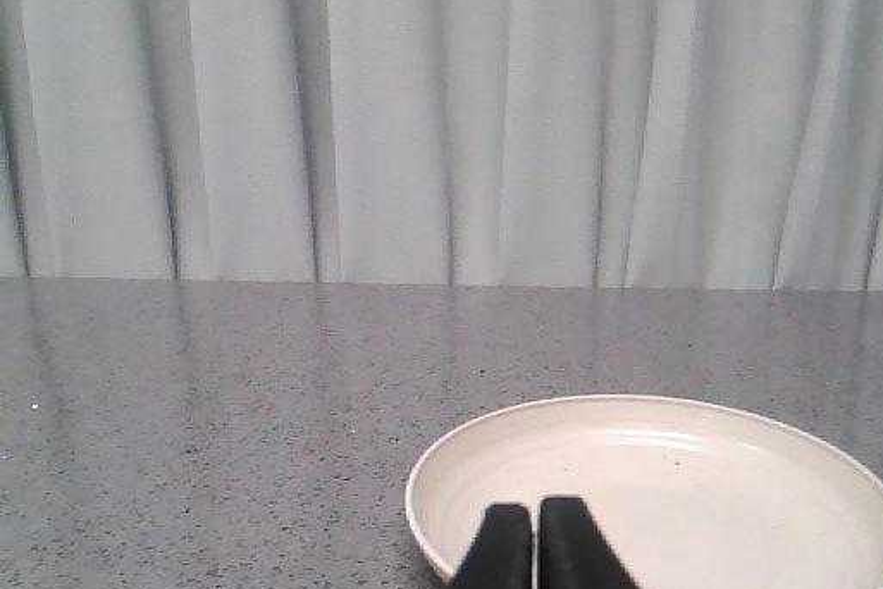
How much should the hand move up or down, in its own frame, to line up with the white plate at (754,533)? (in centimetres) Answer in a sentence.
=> It's 13 centimetres down in the gripper's frame.
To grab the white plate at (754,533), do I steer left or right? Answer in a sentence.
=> That's right.
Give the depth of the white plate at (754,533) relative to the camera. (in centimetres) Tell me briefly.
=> Somewhere near 36 centimetres.
